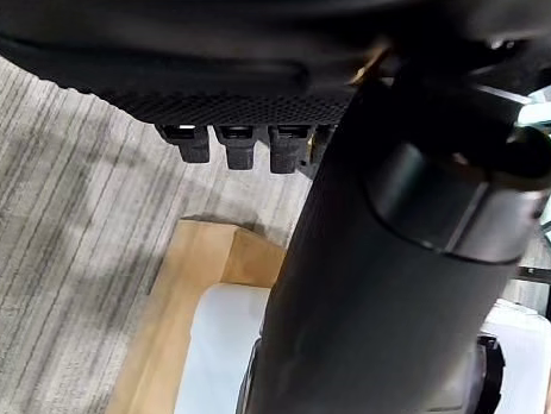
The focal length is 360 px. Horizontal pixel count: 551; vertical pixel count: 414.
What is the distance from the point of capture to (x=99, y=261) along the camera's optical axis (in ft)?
1.742

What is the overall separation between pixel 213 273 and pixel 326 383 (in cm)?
47.4

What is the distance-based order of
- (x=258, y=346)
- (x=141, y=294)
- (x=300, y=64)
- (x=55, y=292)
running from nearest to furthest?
(x=300, y=64)
(x=258, y=346)
(x=55, y=292)
(x=141, y=294)

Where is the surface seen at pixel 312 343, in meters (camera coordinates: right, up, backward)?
(0.008, -0.029, -0.078)

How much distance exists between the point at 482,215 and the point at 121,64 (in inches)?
2.53

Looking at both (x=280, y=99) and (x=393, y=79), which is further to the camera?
(x=280, y=99)

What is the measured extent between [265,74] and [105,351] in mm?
600

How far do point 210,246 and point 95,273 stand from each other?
0.562 feet

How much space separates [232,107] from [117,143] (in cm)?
50.1

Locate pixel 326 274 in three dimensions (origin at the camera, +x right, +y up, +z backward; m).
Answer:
(0.010, -0.013, -0.072)

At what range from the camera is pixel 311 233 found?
0.243ft

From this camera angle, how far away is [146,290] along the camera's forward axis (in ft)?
1.917

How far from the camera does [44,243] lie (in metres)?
0.483

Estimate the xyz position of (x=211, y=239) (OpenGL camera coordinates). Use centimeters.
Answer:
(-10.3, -5.2, -56.7)

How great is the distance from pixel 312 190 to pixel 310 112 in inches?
1.17

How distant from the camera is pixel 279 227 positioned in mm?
780

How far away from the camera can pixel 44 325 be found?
1.605 ft

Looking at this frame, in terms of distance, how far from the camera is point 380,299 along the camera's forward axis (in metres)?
0.068

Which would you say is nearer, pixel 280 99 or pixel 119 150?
pixel 280 99

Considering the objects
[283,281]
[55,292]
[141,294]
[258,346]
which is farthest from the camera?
[141,294]

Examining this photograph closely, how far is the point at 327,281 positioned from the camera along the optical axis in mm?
72

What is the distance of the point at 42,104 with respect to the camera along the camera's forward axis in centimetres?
47.0

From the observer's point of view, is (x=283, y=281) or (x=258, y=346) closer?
(x=283, y=281)
